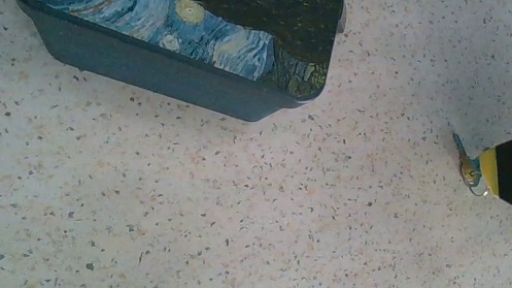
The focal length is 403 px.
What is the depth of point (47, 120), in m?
0.203
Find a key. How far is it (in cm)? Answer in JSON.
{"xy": [466, 163], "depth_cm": 32.7}
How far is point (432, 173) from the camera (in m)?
0.314
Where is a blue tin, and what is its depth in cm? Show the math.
Location: (191, 6)
Edges: (34, 22), (338, 22)
Apparent size = 338 - 34 = 304 px
True size ~ 12.7 cm
Distance from the camera = focal length * true size / apparent size = 403 * 12.7 / 304 = 16.8 cm
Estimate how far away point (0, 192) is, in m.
0.193
